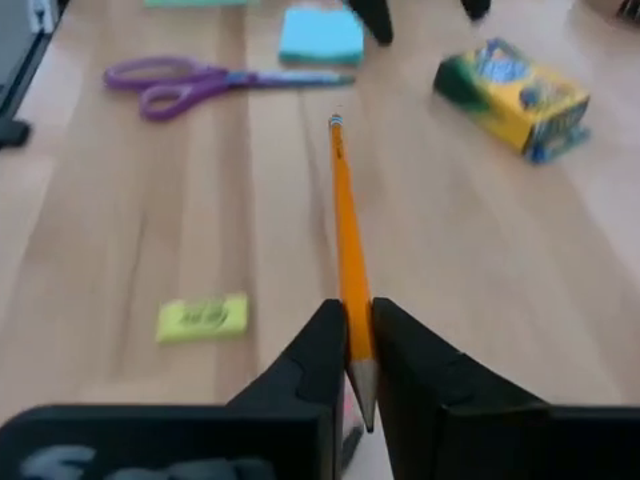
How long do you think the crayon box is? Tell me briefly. Estimated 12.0 centimetres.
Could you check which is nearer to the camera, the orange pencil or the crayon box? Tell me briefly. Should be the orange pencil.
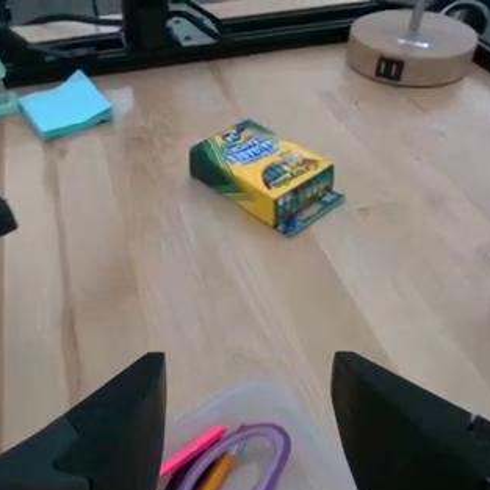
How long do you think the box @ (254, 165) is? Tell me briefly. Estimated 11.8 centimetres.
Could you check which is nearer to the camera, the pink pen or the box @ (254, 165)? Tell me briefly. Should be the pink pen.
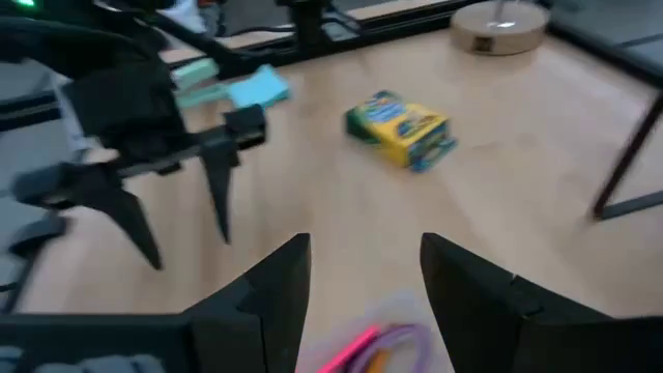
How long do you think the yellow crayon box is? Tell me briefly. Estimated 11.9 centimetres.
